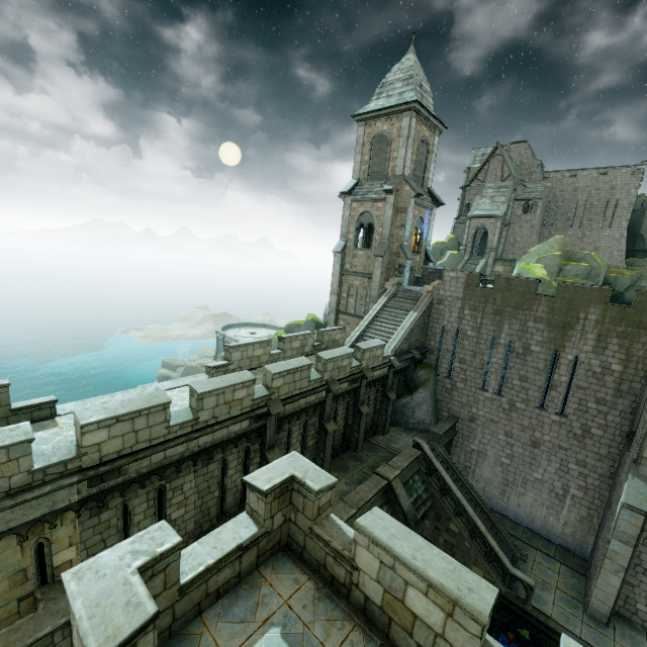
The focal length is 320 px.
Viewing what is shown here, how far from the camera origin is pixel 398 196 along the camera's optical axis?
81.4 feet

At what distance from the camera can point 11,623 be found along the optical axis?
7.91 m

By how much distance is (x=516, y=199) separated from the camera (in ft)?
153

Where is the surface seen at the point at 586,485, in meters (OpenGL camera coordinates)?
(14.25, -8.78, -17.50)

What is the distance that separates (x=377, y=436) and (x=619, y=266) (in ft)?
141

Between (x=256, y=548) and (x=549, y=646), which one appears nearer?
(x=256, y=548)

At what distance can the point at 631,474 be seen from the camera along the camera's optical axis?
13508 millimetres

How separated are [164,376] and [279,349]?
4556cm

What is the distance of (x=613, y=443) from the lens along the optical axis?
55.3 feet

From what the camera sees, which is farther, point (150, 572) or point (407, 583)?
point (407, 583)

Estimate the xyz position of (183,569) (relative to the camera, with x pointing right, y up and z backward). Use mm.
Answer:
(-2186, -3843, -5051)

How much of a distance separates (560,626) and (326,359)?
50.6 ft

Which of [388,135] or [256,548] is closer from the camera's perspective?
[256,548]

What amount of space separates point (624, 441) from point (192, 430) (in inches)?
816

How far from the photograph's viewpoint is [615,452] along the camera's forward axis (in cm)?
1680

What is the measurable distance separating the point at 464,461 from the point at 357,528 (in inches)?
767

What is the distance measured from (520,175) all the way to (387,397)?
171 feet

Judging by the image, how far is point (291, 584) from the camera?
577 cm

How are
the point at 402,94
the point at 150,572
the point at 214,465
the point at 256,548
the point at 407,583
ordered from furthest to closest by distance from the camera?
the point at 402,94
the point at 214,465
the point at 256,548
the point at 407,583
the point at 150,572

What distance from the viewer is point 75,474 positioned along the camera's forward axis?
7.92 metres

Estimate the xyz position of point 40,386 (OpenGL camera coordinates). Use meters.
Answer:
(-57.10, -12.77, -65.38)

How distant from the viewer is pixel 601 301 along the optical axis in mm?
16688

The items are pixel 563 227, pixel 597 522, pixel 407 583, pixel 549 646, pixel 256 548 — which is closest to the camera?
pixel 407 583
